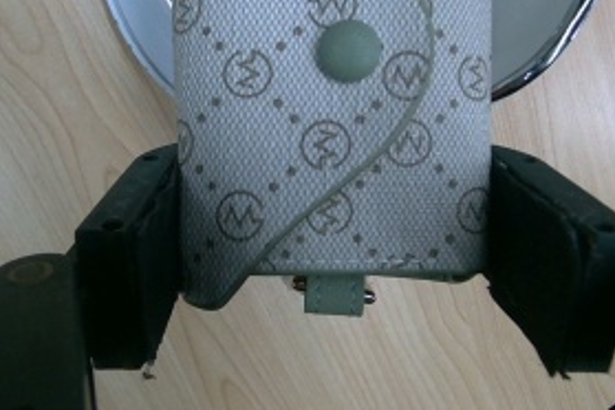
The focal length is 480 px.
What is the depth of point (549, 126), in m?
0.264
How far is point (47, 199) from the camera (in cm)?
19.2
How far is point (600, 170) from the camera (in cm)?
28.1
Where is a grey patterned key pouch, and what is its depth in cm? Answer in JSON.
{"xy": [331, 5], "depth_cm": 8.0}
